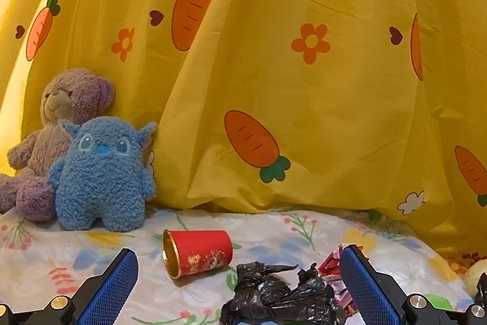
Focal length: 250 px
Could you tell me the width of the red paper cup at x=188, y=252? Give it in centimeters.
Probably around 6cm.
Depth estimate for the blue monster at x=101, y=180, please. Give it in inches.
Depth: 14in.
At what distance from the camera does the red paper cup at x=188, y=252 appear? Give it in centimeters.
I'd say 29cm.
